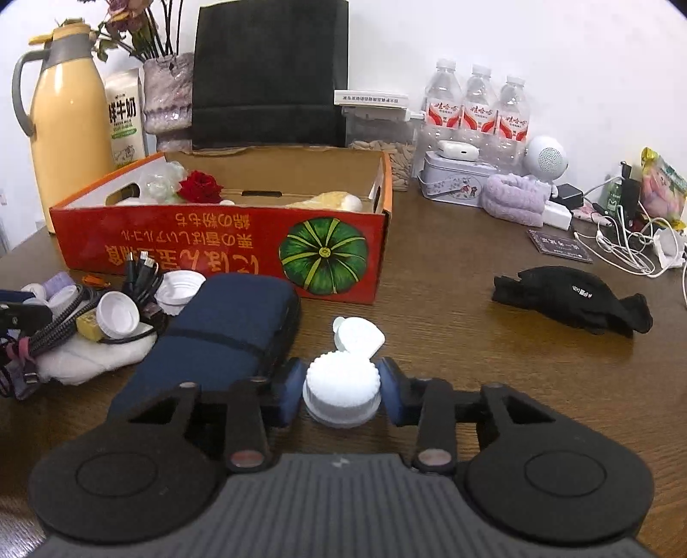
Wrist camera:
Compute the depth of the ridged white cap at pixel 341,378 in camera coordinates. about 12.4 centimetres
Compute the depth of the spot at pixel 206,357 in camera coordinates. about 13.9 centimetres
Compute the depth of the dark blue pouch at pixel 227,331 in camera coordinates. about 15.4 centimetres
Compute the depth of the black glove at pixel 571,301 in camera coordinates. about 19.5 centimetres
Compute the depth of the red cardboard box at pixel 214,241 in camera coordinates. about 20.5 centimetres
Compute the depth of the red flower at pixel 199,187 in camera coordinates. about 34.3 centimetres
